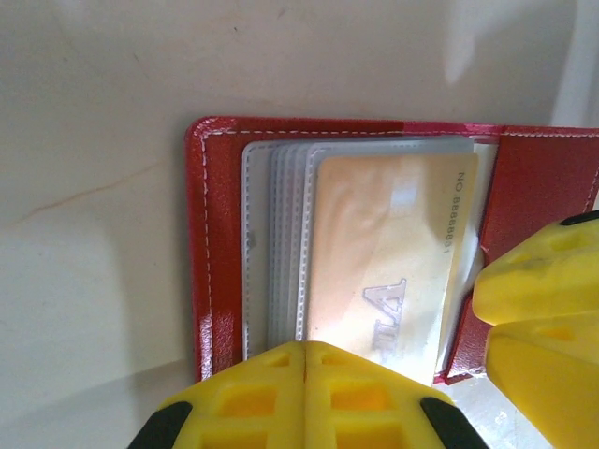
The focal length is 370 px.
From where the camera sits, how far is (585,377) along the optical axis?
0.068 m

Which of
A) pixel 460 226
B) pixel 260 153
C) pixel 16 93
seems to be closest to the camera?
pixel 16 93

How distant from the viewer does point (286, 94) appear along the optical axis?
0.086m

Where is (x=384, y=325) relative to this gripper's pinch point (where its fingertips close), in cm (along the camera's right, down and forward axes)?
(2.4, -0.4, 1.7)

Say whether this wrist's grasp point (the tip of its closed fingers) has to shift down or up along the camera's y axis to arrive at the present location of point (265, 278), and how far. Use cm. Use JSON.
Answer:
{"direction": "up", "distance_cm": 2.1}

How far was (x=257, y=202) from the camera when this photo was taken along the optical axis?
8.5 centimetres

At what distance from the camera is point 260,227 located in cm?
8.7

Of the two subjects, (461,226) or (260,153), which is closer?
(260,153)

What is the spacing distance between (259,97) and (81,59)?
0.115 feet

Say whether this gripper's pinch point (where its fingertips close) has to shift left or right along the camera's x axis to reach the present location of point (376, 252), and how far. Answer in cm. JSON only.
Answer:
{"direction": "right", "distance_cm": 1.9}

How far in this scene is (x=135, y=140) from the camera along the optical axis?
0.242 ft

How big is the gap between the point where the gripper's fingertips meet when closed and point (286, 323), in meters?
0.011

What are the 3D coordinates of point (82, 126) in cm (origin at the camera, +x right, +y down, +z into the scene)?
(-4.1, -1.8, 6.9)

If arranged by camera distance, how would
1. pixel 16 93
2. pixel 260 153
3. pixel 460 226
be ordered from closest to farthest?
pixel 16 93 → pixel 260 153 → pixel 460 226

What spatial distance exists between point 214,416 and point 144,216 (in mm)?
43

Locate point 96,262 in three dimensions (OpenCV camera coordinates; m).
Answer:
(-0.043, 0.008, 0.077)

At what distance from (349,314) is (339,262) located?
1.7cm

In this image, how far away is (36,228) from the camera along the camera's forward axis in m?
0.070

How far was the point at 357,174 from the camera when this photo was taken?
0.294 feet

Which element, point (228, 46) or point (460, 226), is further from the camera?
point (460, 226)

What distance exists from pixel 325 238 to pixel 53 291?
60mm

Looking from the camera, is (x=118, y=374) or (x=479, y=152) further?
(x=479, y=152)

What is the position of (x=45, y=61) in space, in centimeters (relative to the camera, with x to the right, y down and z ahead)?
(-4.4, -2.8, 6.3)

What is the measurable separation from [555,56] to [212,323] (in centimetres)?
14.8

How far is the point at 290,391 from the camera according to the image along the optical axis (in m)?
0.068

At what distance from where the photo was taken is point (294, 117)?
89 mm

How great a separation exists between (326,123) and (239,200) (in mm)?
29
